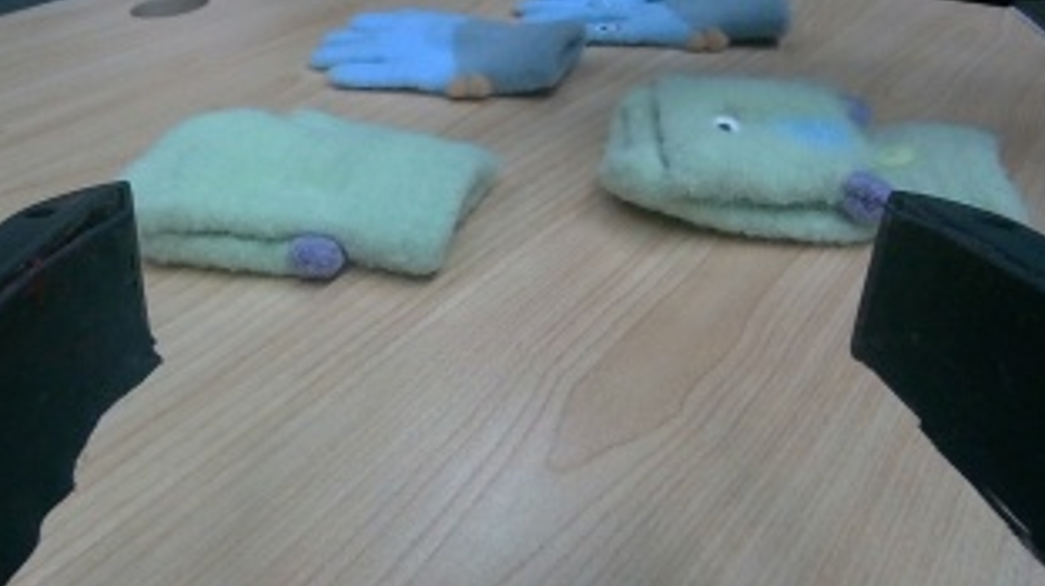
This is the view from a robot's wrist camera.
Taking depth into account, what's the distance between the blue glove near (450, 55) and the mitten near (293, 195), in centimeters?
14 centimeters
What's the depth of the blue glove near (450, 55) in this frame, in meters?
0.33 meters
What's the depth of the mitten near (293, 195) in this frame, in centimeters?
21 centimeters
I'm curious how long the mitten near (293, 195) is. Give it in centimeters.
11 centimeters
